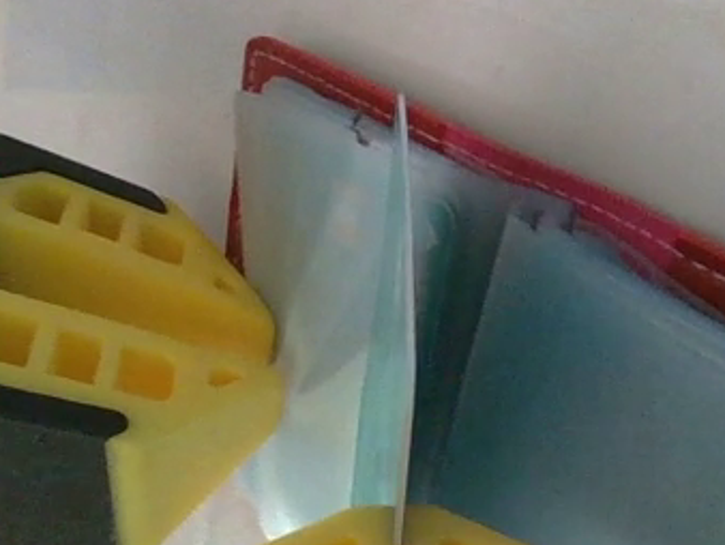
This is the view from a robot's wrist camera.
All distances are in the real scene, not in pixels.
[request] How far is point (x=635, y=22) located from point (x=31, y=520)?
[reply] 0.121 meters
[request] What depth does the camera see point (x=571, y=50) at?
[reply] 0.120 meters
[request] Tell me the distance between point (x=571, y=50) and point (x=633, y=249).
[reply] 0.030 meters
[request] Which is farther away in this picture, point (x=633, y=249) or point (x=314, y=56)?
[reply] point (x=314, y=56)
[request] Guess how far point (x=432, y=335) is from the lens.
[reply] 0.132 meters
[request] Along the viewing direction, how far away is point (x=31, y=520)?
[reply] 0.140 meters
